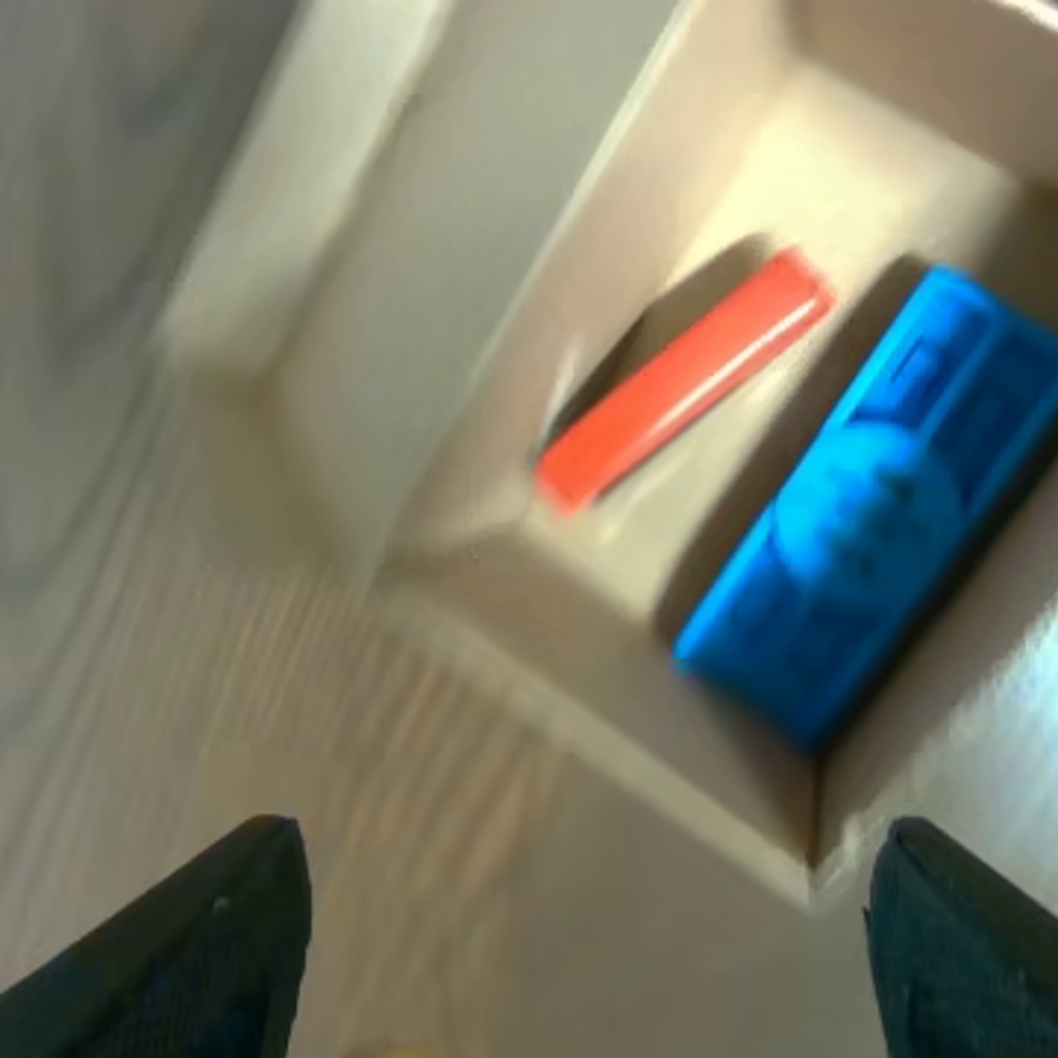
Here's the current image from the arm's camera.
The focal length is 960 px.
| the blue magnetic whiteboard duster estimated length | 0.140 meters |
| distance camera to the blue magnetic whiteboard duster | 0.277 meters |
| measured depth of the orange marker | 0.281 meters |
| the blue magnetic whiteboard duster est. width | 0.053 meters |
